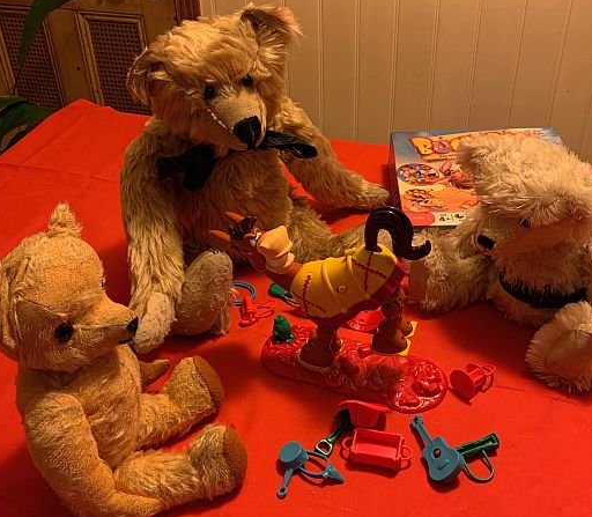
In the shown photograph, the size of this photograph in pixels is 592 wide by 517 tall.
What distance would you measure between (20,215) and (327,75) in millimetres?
782

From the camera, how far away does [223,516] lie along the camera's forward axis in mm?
714

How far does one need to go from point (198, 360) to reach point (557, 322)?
46 cm

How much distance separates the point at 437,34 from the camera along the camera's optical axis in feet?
4.84

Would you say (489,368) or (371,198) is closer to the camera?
(489,368)

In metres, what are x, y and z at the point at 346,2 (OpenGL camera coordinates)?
(0.11, 0.58, -1.47)

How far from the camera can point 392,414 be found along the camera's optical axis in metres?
0.82

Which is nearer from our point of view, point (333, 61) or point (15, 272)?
point (15, 272)

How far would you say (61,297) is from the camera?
61 cm

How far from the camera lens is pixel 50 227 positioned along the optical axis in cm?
67

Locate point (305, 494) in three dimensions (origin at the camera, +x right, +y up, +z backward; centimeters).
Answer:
(1, -27, -73)

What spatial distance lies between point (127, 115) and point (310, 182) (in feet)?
2.04

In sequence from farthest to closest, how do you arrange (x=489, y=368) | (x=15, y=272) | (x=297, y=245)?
1. (x=297, y=245)
2. (x=489, y=368)
3. (x=15, y=272)

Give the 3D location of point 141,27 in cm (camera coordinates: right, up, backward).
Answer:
(-42, 63, -178)

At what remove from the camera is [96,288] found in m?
0.65

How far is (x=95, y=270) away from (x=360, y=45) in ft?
3.50

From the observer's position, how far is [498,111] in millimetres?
1579

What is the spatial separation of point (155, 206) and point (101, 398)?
1.17ft

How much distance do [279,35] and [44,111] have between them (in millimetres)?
875

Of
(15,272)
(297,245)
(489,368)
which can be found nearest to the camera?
(15,272)

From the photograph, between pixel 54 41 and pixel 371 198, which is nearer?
pixel 371 198

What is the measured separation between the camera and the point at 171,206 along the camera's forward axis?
0.97 meters

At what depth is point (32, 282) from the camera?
60 cm
